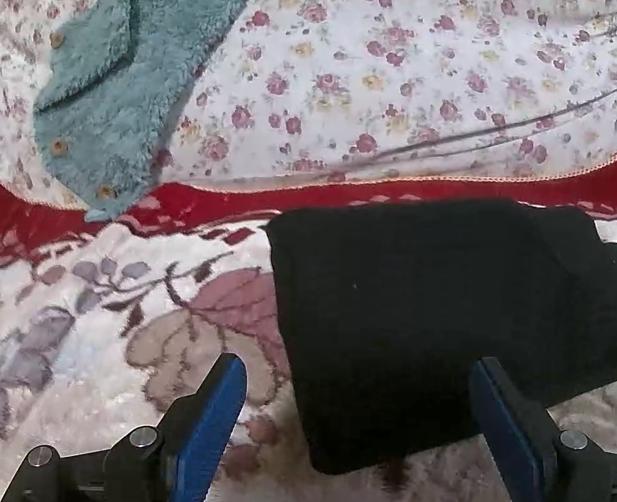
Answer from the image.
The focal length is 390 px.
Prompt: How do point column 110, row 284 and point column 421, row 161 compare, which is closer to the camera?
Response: point column 110, row 284

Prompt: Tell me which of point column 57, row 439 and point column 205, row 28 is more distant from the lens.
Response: point column 205, row 28

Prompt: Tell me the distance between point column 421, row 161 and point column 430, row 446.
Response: 37.3 cm

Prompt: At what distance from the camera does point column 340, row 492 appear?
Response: 14.8 cm

